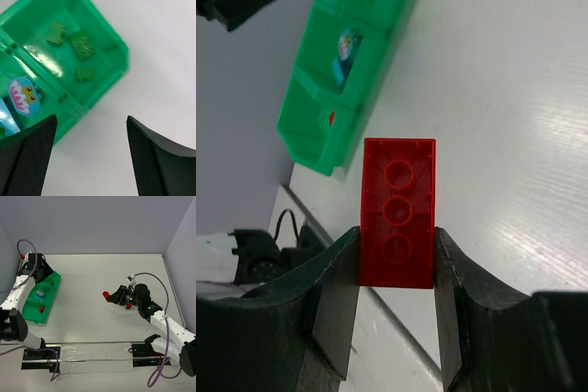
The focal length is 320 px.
Q1. what is distance of the red lego at 399,215 to the camera
A1. Approx. 0.140 m

Q2. For point 550,148 and the tray at 346,77, whose distance to the camera is larger?
A2. The tray at 346,77

Q3. Could you estimate how far point 343,354 is from the camera?
A3. Approx. 0.106 m

Q4. Between point 255,166 and point 585,17, which is at greater depth?
A4. Point 255,166

Q5. Compute the depth difference, point 293,241 minus point 399,54.
A5. Approx. 0.243 m

Q6. How far off is point 360,19 from whoever took this picture?
A6. Approx. 0.448 m

